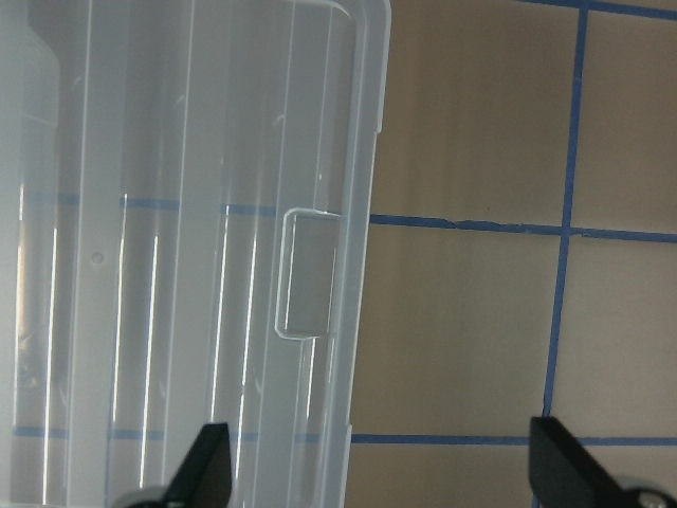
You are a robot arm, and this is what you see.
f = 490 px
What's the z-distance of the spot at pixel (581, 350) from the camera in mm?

547

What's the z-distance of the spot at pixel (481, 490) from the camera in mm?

553

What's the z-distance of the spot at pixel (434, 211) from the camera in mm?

516

